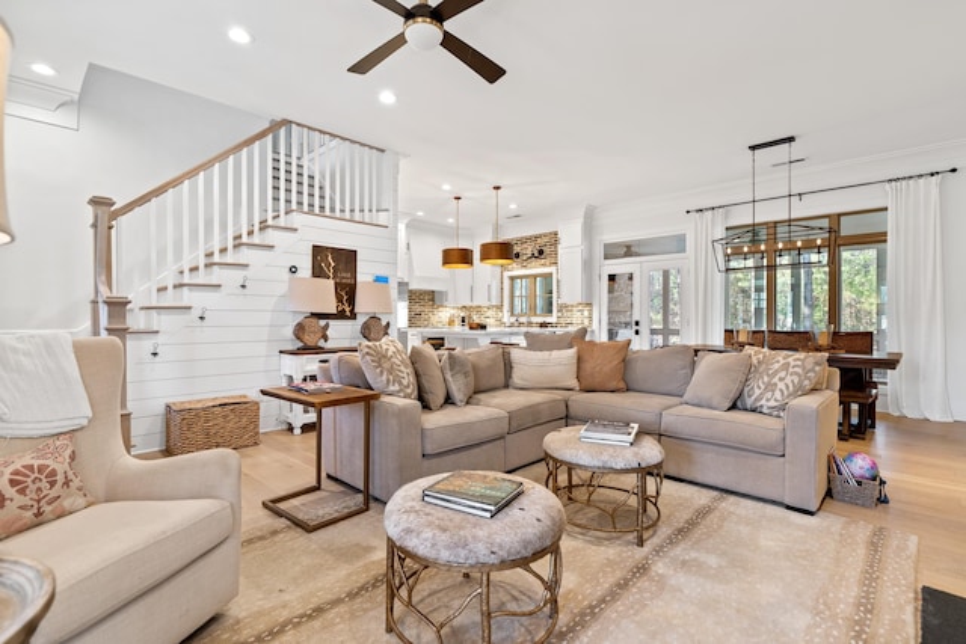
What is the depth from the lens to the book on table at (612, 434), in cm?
254.7
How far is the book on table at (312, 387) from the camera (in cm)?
285.0
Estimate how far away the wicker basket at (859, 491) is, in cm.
282.0
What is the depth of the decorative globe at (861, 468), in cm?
287.9
